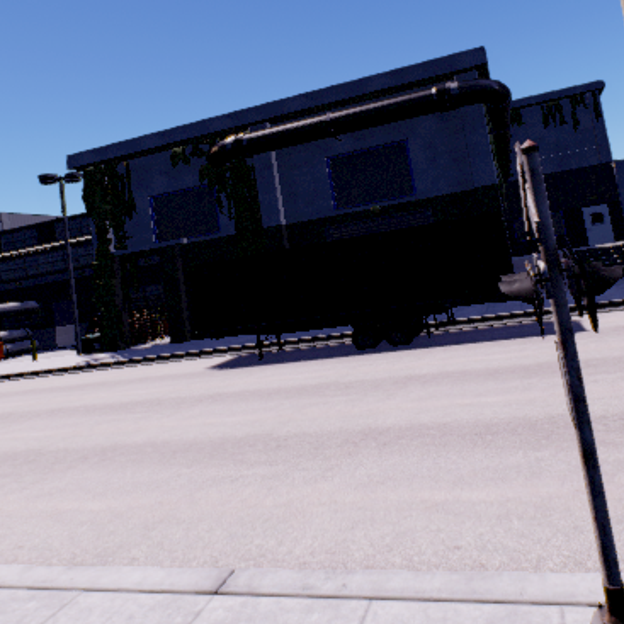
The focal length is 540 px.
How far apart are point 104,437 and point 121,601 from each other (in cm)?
741

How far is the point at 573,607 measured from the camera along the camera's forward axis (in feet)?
12.1

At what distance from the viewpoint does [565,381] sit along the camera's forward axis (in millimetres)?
3222

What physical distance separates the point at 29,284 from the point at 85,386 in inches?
1112

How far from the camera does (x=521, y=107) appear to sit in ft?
158

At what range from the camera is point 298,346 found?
68.4 ft

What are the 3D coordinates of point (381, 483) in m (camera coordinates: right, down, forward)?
(0.85, 1.96, 6.89)

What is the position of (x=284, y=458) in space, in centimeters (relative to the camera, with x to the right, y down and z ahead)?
(-38, 204, 847)

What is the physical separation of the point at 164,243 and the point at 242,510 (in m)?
22.9

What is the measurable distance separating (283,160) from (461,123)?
28.3 feet

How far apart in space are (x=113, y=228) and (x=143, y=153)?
4425mm

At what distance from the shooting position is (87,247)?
41680 millimetres

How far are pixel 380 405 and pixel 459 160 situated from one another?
15.8m

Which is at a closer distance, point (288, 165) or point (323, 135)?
point (323, 135)

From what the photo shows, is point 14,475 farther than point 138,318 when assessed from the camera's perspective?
No

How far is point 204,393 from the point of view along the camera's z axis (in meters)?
14.7

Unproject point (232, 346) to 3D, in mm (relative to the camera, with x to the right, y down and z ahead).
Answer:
(-3167, 1156, 22550)

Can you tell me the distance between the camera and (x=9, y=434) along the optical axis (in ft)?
45.1

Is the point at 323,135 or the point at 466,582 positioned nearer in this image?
the point at 466,582

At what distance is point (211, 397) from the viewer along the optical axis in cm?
1413

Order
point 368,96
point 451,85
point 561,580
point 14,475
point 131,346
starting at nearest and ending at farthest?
point 561,580
point 14,475
point 451,85
point 368,96
point 131,346

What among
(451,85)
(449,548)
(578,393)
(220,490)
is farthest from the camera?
(451,85)

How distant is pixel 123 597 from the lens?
16.0 ft
